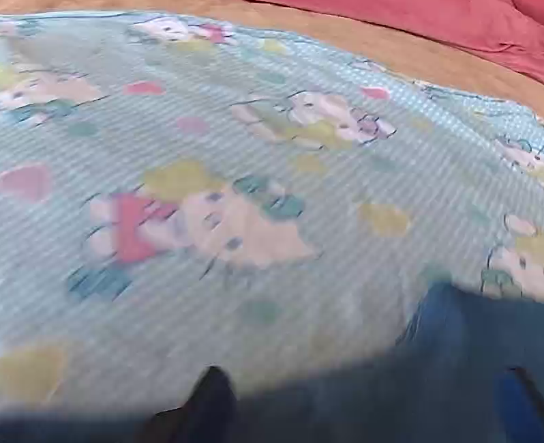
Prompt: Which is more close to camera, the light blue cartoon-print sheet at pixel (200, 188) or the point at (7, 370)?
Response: the point at (7, 370)

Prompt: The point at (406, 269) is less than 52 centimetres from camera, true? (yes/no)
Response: yes

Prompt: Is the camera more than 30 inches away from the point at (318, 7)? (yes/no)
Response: no

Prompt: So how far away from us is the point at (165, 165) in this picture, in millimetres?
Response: roughly 245 millimetres

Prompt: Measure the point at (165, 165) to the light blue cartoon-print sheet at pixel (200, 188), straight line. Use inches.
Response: roughly 1.1 inches

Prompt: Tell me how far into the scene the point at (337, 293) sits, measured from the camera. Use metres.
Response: roughly 0.203 metres

